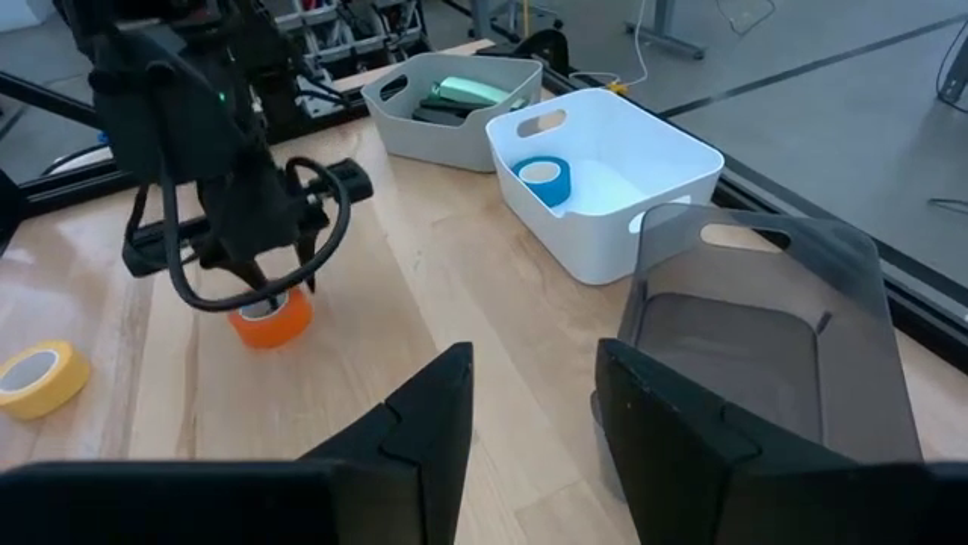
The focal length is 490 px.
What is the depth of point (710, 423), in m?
0.07
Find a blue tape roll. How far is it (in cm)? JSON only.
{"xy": [542, 171], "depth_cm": 49.9}
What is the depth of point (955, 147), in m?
1.97
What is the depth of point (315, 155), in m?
0.66
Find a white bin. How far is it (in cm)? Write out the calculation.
Location: (643, 167)
Endpoints: (528, 226), (650, 115)
Size in the image = √((650 - 528)² + (226 - 115)²) = 165 px
Physical size ≈ 15.6 cm
Depth = focal length · physical size / size in the image = 490 · 15.6 / 165 = 46.3 cm
